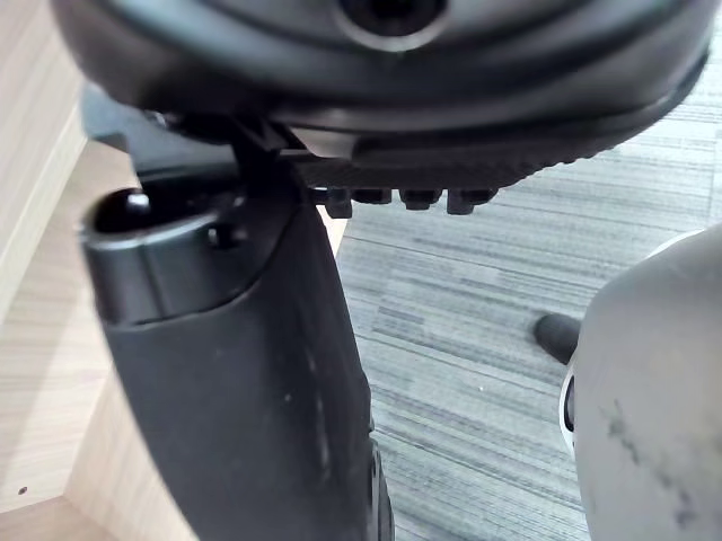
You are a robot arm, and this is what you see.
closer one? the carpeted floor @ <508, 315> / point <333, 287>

Point <333, 287>

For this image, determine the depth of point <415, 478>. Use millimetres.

563 millimetres

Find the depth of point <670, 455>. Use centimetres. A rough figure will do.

12 centimetres

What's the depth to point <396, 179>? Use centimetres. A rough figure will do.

8 centimetres

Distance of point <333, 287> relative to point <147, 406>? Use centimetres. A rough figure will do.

4 centimetres

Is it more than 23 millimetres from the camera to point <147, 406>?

Yes

